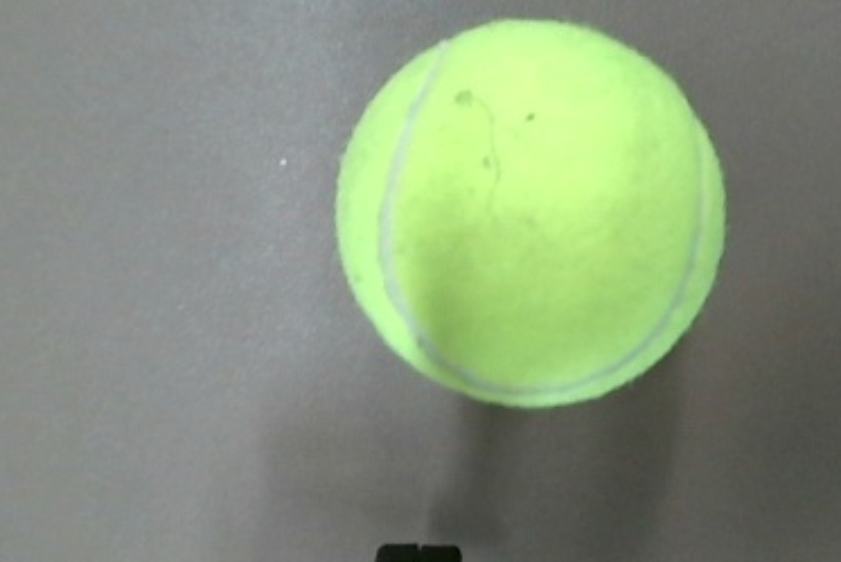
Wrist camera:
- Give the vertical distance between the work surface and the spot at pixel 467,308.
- 1.9 inches
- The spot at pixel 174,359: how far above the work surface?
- 0.0 inches
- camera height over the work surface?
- 7.1 inches
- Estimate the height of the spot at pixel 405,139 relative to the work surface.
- 1.8 inches
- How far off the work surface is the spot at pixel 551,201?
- 2.0 inches
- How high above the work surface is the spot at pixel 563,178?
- 2.0 inches
